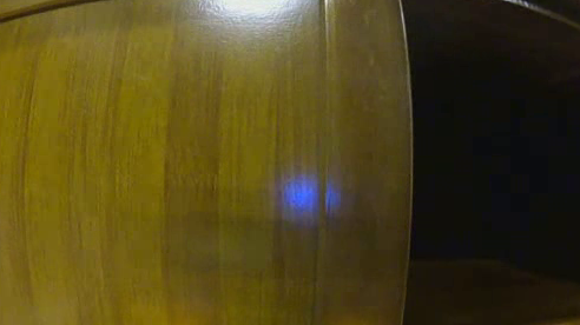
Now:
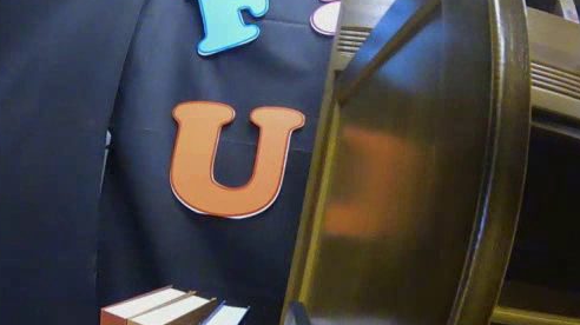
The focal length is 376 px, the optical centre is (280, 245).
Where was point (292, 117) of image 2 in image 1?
hidden
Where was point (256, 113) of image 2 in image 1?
out of view
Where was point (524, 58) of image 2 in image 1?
moved
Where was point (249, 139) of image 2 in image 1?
out of view
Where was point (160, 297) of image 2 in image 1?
out of view
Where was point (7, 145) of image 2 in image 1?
out of view
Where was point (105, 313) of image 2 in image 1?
out of view
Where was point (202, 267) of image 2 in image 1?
out of view
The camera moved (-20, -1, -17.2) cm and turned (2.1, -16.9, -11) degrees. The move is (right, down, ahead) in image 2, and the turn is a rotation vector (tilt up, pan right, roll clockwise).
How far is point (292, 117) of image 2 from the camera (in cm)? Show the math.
Match in image 1: hidden, so can't triangulate
Estimated depth ≈ 74.4 cm
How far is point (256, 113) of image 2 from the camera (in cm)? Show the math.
Match in image 1: out of view, so can't triangulate
Estimated depth ≈ 75.2 cm
